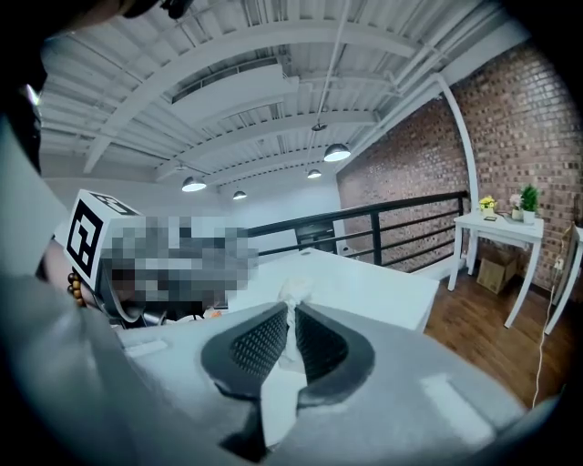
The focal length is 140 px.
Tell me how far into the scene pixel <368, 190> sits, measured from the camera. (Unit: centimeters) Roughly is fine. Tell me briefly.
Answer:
370 centimeters from the camera.
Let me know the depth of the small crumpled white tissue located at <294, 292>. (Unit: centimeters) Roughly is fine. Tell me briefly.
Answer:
It's 10 centimeters away.
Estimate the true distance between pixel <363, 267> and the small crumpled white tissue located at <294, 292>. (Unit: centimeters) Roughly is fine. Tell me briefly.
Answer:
56 centimeters
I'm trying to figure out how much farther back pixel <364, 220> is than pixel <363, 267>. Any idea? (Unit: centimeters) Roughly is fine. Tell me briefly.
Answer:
375 centimeters farther.
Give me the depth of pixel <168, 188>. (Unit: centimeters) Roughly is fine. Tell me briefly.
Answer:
Approximately 295 centimeters.
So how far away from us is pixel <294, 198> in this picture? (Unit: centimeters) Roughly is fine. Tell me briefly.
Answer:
It's about 559 centimeters away.
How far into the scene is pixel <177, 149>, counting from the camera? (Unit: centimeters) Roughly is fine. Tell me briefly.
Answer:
About 215 centimeters.
